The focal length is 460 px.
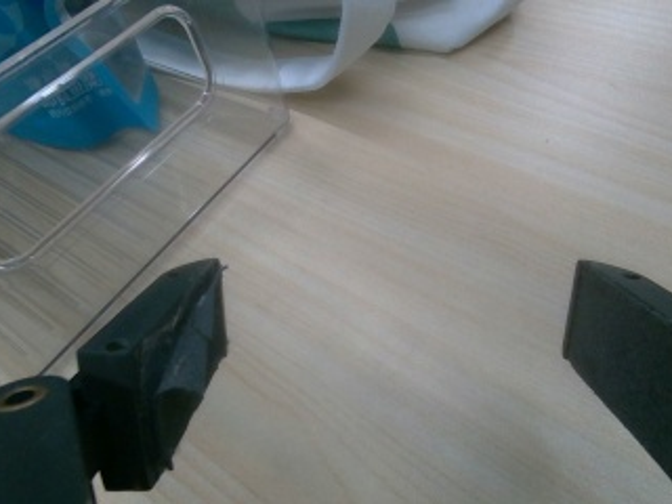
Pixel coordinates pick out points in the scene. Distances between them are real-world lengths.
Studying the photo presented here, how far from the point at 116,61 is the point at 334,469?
6.72 inches

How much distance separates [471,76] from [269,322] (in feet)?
0.461

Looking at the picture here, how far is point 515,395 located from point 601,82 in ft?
0.472

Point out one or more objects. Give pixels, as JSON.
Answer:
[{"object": "clear tray", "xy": [66, 158]}]

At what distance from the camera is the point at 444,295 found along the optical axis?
0.144 metres

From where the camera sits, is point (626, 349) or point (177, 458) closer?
point (626, 349)

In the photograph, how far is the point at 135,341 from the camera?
65mm

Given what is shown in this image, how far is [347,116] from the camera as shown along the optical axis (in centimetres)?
19.7

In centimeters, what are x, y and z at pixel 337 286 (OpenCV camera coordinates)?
(0.0, 1.1, 15.1)

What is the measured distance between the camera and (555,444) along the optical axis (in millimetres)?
116

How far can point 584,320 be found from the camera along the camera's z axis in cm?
8.8

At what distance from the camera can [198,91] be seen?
217mm

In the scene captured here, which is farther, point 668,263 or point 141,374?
point 668,263

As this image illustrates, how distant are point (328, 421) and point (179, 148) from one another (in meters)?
0.133

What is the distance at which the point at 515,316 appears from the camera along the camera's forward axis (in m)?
0.137

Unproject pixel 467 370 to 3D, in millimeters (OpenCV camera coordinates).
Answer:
(38, 34, 130)

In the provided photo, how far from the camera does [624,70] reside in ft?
0.629

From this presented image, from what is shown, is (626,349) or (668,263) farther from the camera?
(668,263)
